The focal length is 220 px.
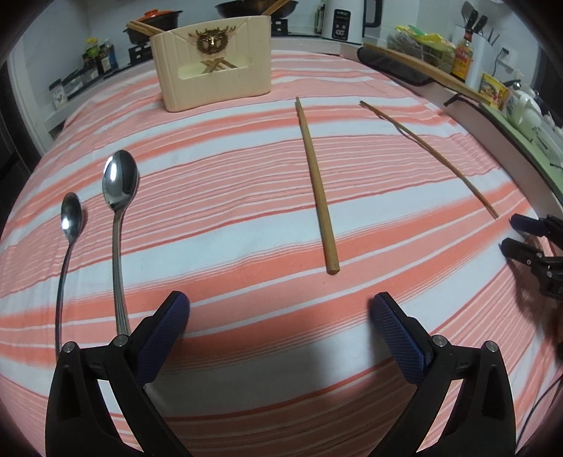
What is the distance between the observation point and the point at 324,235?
0.432 ft

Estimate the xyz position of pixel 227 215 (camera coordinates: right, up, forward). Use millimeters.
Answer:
(-34, 11, 140)

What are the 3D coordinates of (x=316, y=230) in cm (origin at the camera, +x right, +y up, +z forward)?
(2.3, 0.1, 13.5)

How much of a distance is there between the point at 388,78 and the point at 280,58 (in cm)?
26.9

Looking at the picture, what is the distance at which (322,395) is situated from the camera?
0.264 feet

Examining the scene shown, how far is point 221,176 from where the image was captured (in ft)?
0.53

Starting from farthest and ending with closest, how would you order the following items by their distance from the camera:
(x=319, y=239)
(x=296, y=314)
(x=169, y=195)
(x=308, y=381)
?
(x=169, y=195) > (x=319, y=239) > (x=296, y=314) > (x=308, y=381)

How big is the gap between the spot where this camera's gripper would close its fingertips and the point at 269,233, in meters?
0.04

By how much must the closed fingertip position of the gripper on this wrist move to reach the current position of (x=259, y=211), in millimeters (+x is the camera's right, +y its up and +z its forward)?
(-12, 48, 11)

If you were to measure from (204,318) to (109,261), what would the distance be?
0.282ft

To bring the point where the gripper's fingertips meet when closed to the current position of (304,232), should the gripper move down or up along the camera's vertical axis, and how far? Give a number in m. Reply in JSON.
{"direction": "up", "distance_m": 0.035}

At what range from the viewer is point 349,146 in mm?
190

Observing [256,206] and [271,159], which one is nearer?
[256,206]

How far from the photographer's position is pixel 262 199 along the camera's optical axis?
0.15 m

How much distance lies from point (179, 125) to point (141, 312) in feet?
0.69

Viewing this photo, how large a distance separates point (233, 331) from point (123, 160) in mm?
171

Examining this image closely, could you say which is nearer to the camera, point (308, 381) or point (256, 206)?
point (308, 381)

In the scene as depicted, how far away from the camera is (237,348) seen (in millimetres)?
95

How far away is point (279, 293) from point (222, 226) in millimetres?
57

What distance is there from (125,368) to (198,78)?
0.30m

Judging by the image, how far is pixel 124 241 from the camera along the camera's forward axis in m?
0.13

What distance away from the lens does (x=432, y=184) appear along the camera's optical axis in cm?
16.6

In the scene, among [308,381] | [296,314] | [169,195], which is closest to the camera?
[308,381]

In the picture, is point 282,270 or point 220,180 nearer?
point 282,270

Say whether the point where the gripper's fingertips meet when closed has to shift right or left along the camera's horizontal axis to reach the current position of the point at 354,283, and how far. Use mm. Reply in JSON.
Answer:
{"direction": "right", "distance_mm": 42}

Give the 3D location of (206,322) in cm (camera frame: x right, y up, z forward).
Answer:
(-3.8, -4.7, 10.2)

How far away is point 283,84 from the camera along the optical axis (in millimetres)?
289
